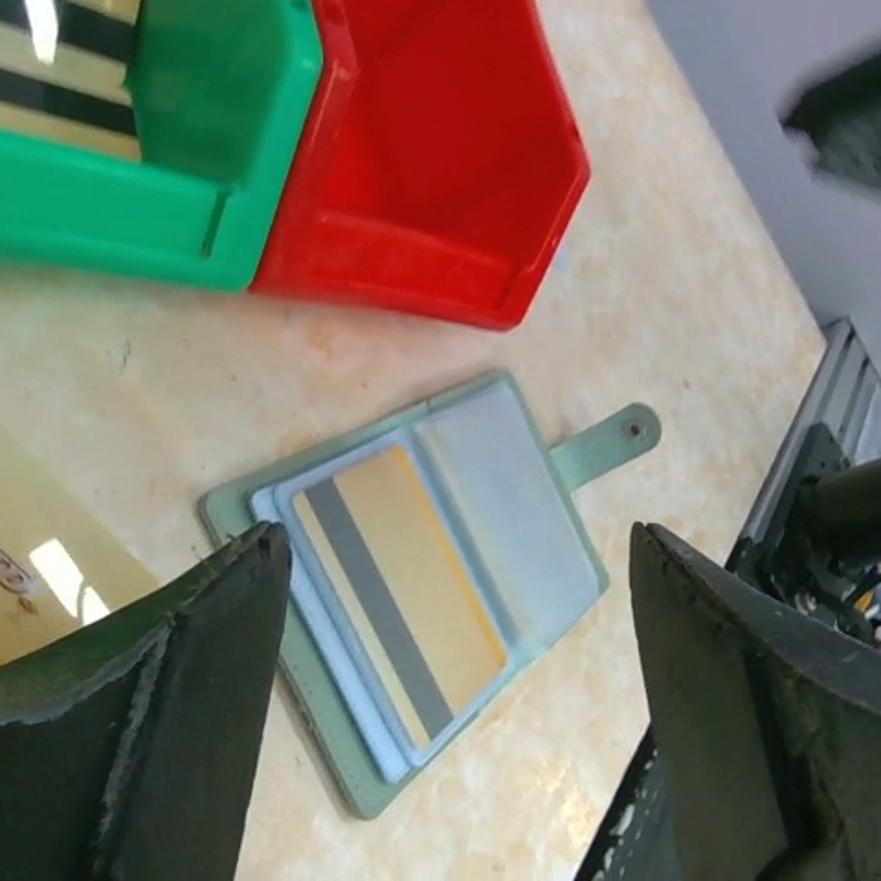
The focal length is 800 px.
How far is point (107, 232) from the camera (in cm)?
19.0
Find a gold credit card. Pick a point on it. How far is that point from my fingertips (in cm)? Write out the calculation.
Where the fingertips would meet: at (457, 543), depth: about 14.9 cm
Gold credit card: at (366, 512), depth: about 25.5 cm
Forward = object depth - fingertip depth = 25.5 - 14.9 = 10.6 cm
Right of the fingertips: about -2.9 cm
Down from the fingertips: about 0.4 cm
Distance = sqrt(forward^2 + right^2 + down^2) = sqrt(10.6^2 + (-2.9)^2 + 0.4^2) = 11.0 cm
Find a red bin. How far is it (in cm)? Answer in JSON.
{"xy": [441, 166], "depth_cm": 31.8}
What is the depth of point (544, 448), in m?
0.34
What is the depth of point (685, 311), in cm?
50.4
